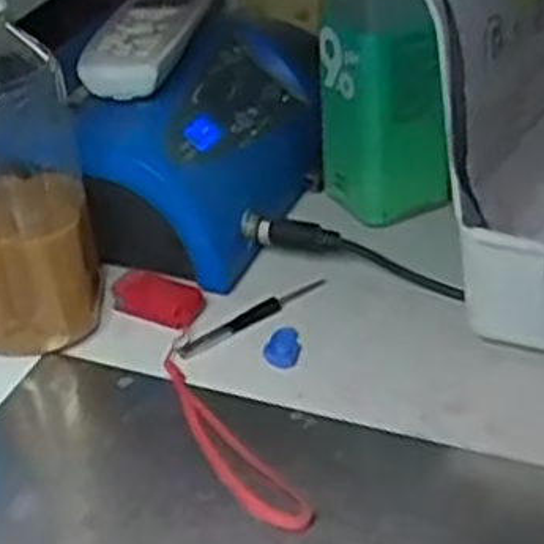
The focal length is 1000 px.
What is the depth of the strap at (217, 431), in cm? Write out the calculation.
Edges: (163, 366), (311, 524)
Physical size ~ 9.2 cm
Size in pixels = sqrt((311 - 163)**2 + (524 - 366)**2) = 216 px
Depth = focal length * physical size / size in pixels = 1000 * 9.2 / 216 = 42.6 cm
